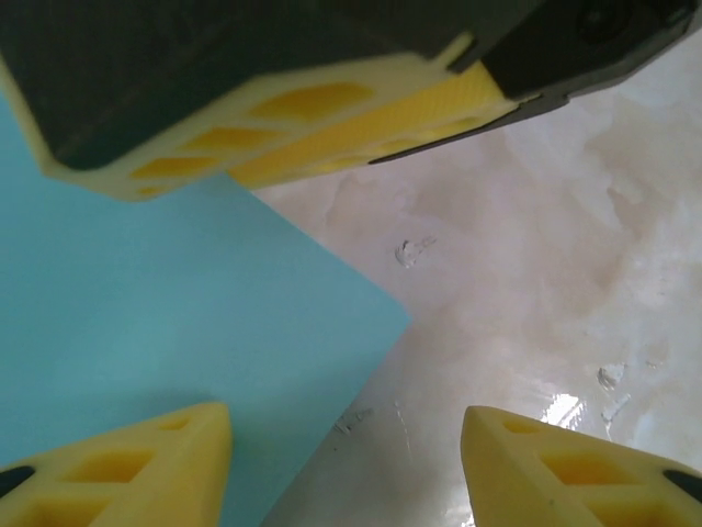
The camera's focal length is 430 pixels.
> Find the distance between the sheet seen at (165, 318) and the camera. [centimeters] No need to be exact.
around 12 cm
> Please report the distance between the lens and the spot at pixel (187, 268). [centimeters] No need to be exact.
around 12 cm
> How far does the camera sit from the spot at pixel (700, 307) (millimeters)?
around 139 mm
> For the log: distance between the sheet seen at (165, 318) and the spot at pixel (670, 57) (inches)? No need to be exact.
around 8 in
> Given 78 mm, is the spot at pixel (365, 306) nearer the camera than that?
no
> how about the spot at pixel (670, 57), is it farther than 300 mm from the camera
no
